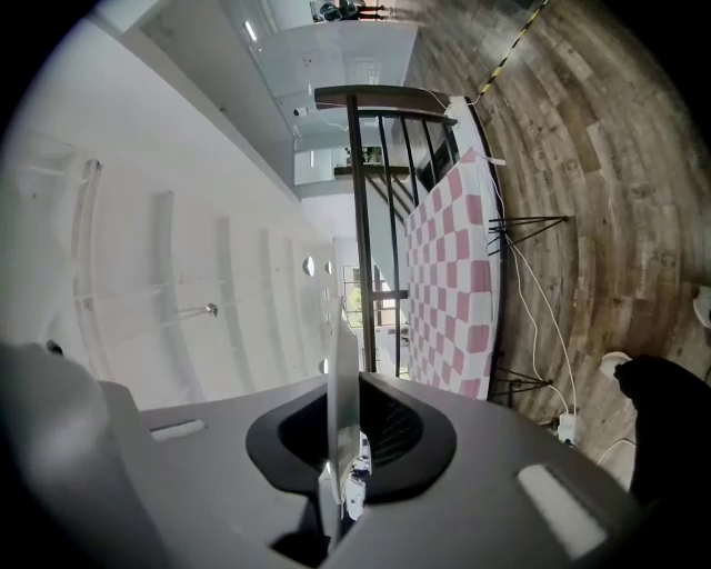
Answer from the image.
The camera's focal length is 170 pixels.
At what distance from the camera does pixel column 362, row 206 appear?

around 102.3cm

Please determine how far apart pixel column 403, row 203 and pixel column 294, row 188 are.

around 245.3cm

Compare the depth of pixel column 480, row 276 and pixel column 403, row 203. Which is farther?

pixel column 403, row 203

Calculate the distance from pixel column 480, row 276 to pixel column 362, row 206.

around 85.9cm

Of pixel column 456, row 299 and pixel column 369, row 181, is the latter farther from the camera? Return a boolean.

true

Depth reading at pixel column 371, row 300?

around 107.0cm

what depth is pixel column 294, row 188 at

around 329.4cm

